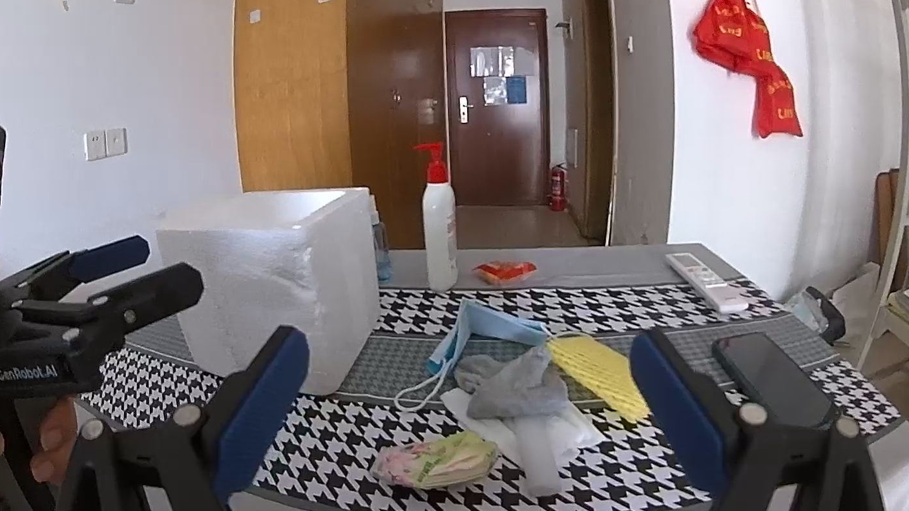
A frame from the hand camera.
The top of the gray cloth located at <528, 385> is three centimetres above the table.
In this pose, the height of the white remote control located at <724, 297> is two centimetres.
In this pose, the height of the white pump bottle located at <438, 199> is eighteen centimetres.
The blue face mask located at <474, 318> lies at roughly forty-one centimetres from the camera.
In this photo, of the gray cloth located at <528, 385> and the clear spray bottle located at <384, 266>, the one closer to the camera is the gray cloth.
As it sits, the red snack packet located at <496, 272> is two centimetres tall.
